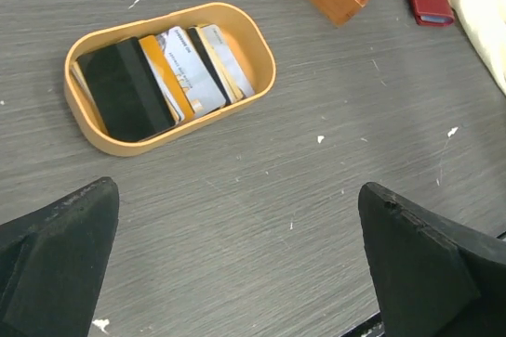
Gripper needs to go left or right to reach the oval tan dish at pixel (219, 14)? Left.
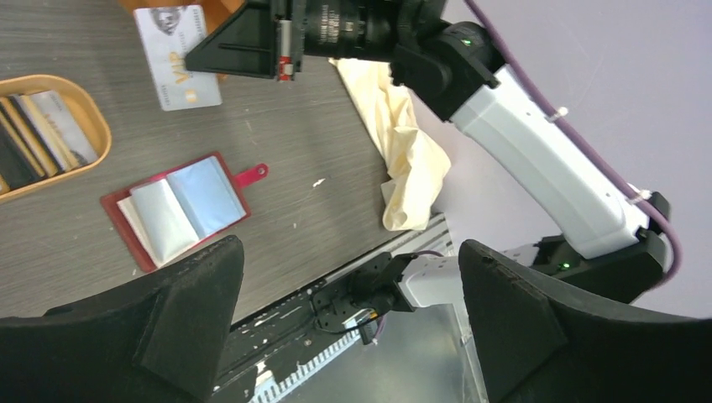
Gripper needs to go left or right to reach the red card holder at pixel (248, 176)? Left.
